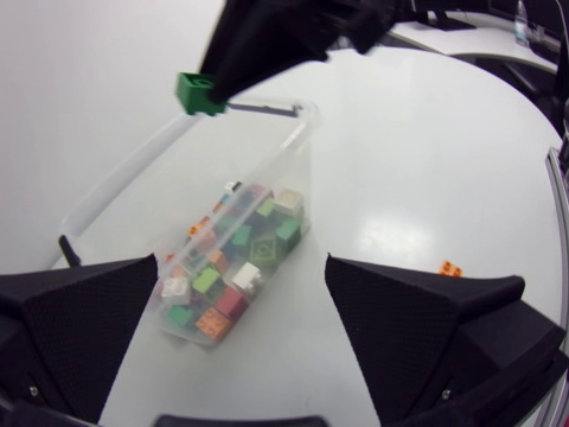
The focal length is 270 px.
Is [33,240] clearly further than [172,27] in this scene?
No

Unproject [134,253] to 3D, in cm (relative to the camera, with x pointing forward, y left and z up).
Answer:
(32.0, 20.0, -5.7)

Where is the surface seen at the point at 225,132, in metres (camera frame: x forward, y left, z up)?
(0.377, 0.085, 0.120)

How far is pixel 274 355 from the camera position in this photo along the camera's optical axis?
0.281m

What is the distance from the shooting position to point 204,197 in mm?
398

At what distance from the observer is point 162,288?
6.45 inches

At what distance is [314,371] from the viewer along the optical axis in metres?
0.261

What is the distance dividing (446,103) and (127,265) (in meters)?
0.694

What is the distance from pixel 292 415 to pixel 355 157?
412 mm

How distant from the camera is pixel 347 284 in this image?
3.88 inches

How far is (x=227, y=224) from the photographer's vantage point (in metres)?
0.197

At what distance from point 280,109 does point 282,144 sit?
0.304 feet

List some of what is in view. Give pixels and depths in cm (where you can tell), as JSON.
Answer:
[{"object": "orange brick", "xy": [451, 269]}, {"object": "container", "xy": [115, 184], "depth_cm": 27.4}]

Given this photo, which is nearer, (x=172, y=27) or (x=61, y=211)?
(x=61, y=211)

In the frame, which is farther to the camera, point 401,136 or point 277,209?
point 401,136

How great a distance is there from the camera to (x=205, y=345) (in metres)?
0.296

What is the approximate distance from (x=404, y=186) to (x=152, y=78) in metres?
0.600

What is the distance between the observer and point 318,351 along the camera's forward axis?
0.905ft
